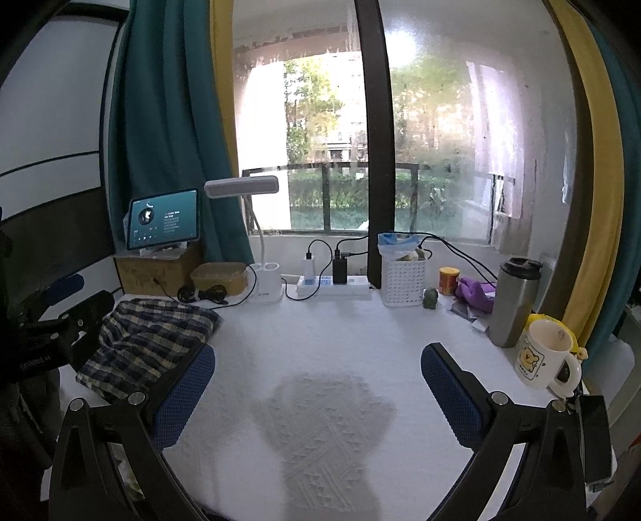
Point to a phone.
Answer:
(597, 437)

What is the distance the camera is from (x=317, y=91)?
1.865 feet

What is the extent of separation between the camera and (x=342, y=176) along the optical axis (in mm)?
663

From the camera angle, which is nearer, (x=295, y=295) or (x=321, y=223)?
(x=295, y=295)

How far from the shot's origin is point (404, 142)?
1.785 ft

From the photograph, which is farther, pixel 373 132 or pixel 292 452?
pixel 373 132

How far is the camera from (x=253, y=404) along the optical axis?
0.33 m

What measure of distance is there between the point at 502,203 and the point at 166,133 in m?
1.06

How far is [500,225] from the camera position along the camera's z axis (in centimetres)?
55.8

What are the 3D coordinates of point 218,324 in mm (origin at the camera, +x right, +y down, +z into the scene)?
(-226, 111, 524)

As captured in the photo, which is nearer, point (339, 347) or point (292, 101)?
point (339, 347)

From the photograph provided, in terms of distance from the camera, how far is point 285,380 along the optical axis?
0.37 metres

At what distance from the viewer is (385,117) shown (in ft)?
1.69

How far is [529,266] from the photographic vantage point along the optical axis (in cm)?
30.4

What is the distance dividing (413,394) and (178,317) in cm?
47.0

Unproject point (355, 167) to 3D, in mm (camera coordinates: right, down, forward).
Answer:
(105, -303, 644)

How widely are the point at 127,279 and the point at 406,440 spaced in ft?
2.74

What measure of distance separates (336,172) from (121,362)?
27.49 inches
